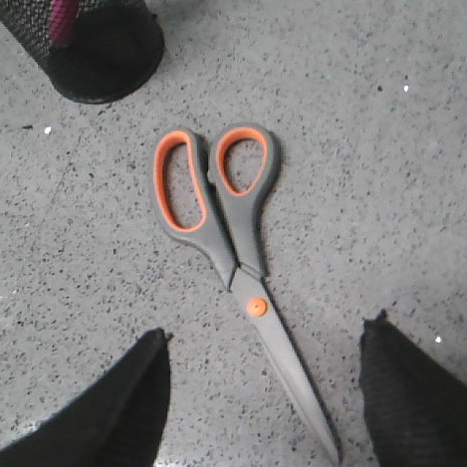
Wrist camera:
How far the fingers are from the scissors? approx. 0.157 meters
